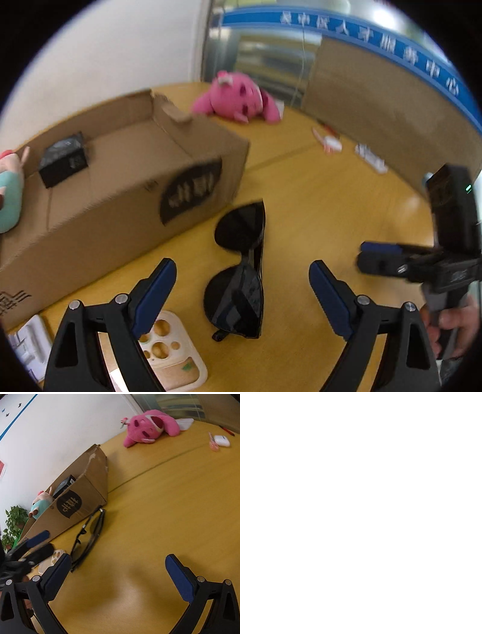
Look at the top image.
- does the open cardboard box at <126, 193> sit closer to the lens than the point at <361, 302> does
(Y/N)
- N.
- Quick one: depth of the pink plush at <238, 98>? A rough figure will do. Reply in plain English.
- The camera is 371 millimeters from the pink plush at <238, 98>.
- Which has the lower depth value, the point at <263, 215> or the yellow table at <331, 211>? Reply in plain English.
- Pretty sure it's the point at <263, 215>.
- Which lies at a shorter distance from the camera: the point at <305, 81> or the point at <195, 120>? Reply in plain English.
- The point at <195, 120> is closer.
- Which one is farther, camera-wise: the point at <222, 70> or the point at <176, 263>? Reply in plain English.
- I think the point at <222, 70>.
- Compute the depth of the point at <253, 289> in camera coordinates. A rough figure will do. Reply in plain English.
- Estimated at 145 millimeters.
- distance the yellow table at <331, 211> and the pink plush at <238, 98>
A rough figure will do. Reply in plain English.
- Roughly 317 millimeters in a straight line.
